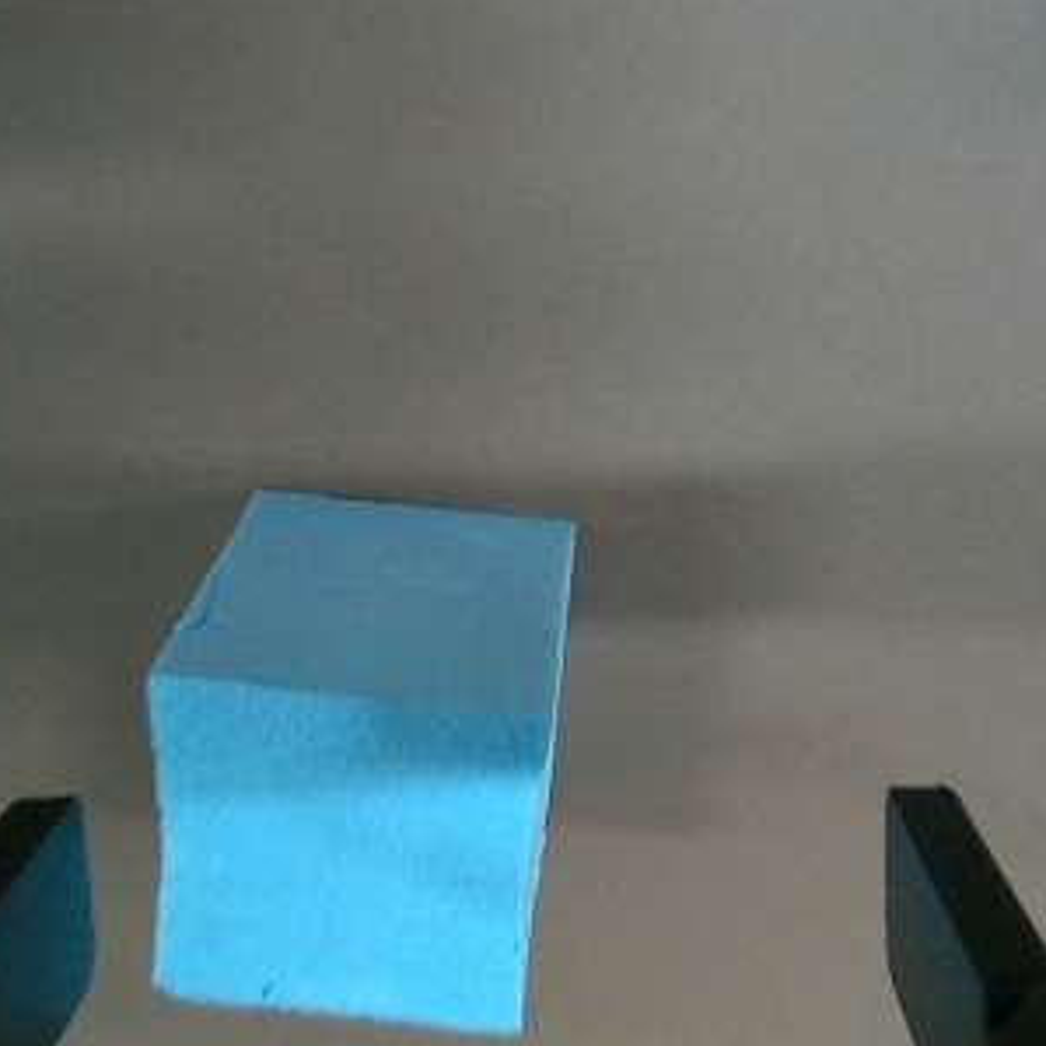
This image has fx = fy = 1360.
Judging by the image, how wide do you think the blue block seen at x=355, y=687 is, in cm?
5.6 centimetres or so.
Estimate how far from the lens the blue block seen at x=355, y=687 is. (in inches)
I'd say 7.5 inches.
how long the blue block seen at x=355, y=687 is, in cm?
It's about 8.1 centimetres long.
